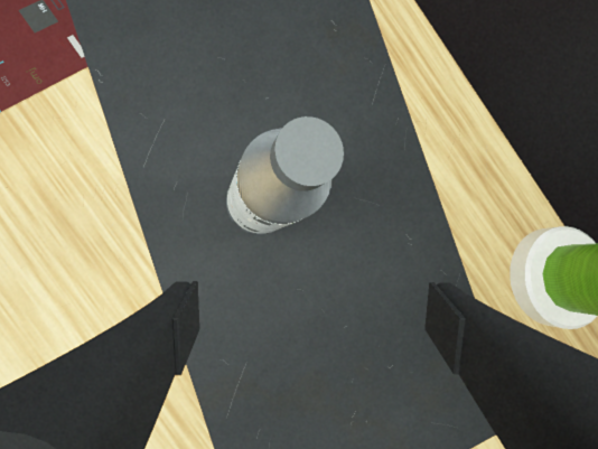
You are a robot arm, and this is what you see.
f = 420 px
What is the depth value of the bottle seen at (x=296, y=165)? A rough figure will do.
approximately 18 centimetres
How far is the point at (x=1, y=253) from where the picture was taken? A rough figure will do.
approximately 29 centimetres
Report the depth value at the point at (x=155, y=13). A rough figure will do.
approximately 33 centimetres
